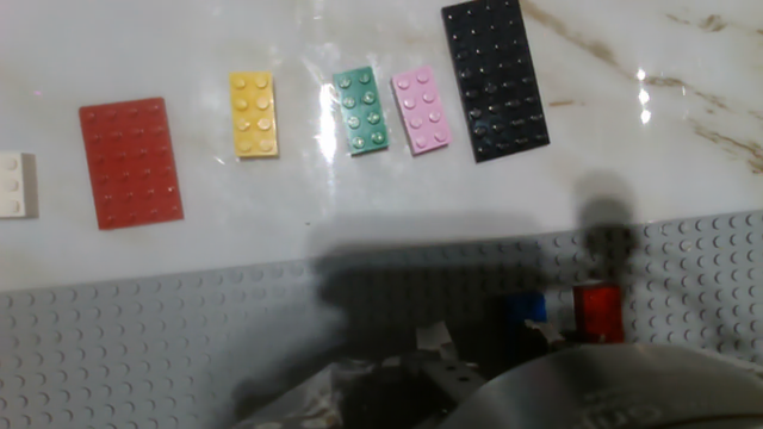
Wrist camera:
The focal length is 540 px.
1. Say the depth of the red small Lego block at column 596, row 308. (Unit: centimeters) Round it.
Maybe 23 centimeters.
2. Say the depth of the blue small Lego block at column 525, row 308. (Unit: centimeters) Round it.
Maybe 22 centimeters.
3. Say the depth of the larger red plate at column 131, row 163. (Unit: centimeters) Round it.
Maybe 21 centimeters.
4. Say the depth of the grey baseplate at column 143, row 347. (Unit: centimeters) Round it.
Maybe 22 centimeters.
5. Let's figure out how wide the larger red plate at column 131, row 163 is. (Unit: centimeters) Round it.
3 centimeters, roughly.
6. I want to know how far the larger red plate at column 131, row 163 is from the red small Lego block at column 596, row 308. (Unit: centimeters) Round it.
~20 centimeters
